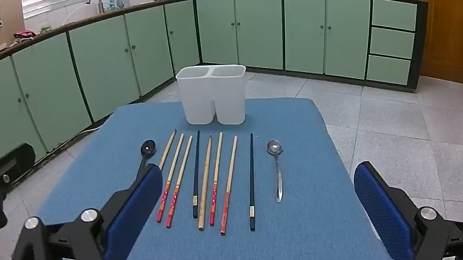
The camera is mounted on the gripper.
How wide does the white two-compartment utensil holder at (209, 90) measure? 14.3 centimeters
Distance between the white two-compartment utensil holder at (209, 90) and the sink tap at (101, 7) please 186.6 centimeters
